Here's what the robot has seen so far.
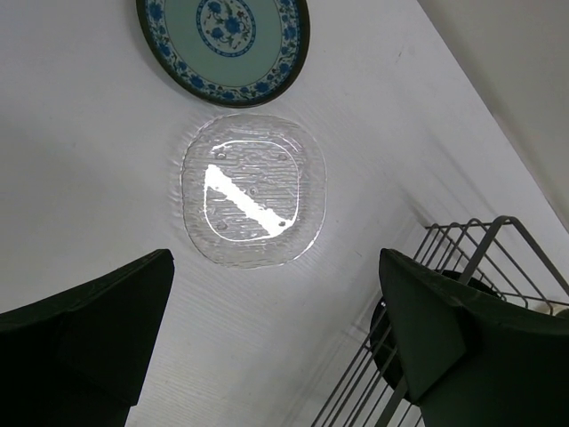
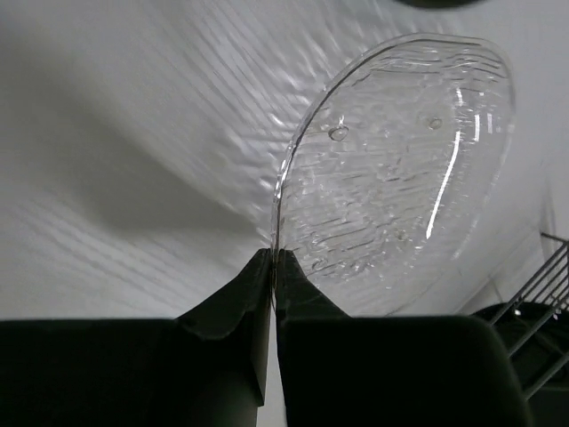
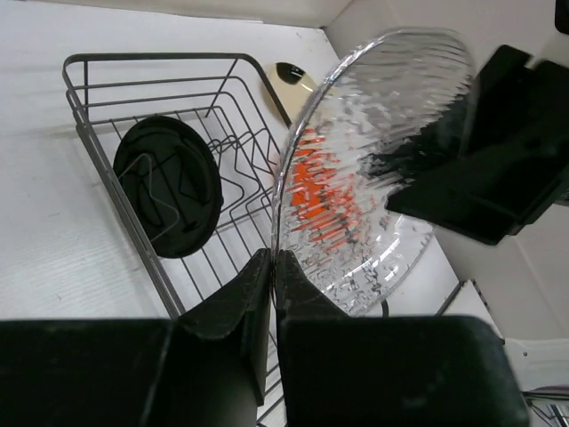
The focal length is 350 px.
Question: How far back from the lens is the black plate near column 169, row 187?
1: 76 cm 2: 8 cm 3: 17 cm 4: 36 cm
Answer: 4

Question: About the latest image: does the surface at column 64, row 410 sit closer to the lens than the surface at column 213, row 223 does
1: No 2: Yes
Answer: 2

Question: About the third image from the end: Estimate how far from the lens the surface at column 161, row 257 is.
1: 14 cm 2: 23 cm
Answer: 1

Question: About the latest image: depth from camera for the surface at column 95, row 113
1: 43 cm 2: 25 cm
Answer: 1

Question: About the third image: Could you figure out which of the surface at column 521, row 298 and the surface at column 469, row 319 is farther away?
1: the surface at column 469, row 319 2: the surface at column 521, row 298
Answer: 2

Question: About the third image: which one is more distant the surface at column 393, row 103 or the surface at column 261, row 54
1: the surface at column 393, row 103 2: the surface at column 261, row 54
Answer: 2

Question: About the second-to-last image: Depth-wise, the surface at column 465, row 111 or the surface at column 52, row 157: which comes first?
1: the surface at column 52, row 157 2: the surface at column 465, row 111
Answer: 1

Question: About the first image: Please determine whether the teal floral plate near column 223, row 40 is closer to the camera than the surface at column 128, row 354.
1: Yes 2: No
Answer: 2

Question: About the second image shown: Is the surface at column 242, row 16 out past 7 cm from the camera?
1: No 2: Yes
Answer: 2

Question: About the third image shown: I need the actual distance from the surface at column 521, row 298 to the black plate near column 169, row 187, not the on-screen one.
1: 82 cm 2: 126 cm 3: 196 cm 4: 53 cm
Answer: 1

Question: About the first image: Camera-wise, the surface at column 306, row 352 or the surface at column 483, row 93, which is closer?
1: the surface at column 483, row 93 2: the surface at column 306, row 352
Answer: 2

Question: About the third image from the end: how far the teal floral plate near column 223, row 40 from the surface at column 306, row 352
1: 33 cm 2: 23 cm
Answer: 1

